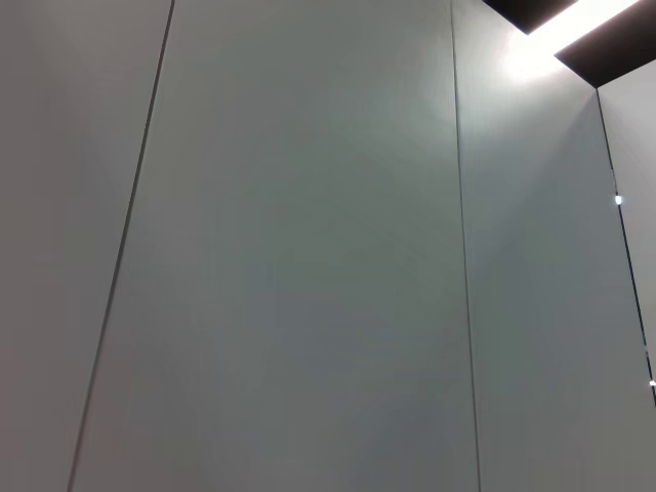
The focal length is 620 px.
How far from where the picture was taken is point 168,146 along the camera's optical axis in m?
0.554

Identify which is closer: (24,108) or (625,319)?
(24,108)

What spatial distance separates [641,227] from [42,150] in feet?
2.820

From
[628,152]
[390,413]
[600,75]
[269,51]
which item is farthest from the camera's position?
[600,75]

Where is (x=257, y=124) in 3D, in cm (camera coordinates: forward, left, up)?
(62.6, 6.3, 12.5)

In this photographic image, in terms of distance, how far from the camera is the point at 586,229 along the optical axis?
3.031ft

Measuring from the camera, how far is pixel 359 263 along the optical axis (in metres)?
0.629

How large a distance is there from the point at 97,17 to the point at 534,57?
0.749m

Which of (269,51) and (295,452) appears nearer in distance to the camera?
(295,452)

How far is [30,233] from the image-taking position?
45.4 cm

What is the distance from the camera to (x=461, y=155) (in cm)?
81.4

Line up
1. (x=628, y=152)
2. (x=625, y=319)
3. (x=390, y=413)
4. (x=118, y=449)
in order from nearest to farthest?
(x=118, y=449), (x=390, y=413), (x=625, y=319), (x=628, y=152)

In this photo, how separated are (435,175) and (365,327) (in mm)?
251

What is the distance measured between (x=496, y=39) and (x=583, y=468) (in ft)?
2.139

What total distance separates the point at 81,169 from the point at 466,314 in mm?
425

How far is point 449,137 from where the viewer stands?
814 millimetres

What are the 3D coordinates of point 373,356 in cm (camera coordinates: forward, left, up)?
(59.0, -5.0, -10.2)

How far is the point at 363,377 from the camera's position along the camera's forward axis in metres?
0.573

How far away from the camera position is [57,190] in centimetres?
47.9

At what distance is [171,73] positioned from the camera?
59.0 centimetres

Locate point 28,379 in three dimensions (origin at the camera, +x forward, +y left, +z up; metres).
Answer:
(0.414, 0.192, -0.086)

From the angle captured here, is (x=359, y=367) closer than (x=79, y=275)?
No

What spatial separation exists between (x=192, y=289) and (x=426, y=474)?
0.273m
